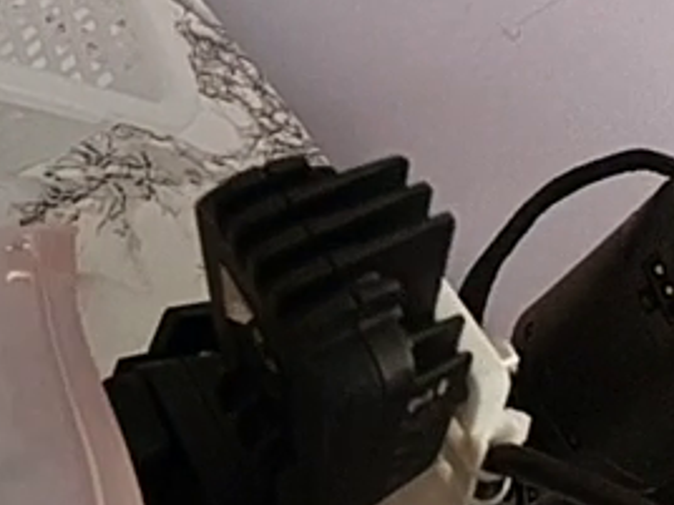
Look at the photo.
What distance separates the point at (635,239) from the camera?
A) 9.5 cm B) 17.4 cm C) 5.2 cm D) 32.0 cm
B) 17.4 cm
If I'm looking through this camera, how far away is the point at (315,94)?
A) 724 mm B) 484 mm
A) 724 mm
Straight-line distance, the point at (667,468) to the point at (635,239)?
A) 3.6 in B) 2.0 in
B) 2.0 in
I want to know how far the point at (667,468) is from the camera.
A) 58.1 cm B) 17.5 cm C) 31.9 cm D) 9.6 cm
B) 17.5 cm
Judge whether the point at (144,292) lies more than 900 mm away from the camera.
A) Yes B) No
B) No
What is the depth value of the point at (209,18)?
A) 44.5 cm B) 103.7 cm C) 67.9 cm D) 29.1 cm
C) 67.9 cm
